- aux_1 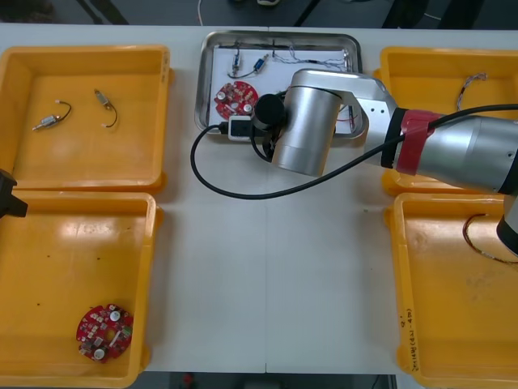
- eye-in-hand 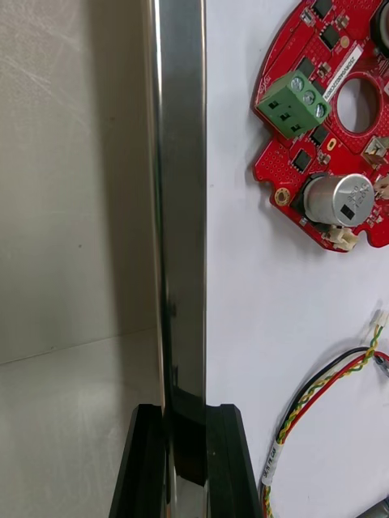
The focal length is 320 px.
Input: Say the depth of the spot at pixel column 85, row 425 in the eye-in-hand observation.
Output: 10.9 cm
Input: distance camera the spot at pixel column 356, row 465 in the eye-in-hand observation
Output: 20.0 cm
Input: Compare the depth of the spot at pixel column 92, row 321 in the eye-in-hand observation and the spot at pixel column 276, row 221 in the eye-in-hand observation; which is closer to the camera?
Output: the spot at pixel column 92, row 321 in the eye-in-hand observation
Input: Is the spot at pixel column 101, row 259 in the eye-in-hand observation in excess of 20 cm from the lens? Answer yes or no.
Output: no
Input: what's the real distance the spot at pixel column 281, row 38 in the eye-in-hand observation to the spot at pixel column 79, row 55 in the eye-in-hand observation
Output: 6.3 cm
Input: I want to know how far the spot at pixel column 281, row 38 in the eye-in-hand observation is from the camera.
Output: 9.9 cm
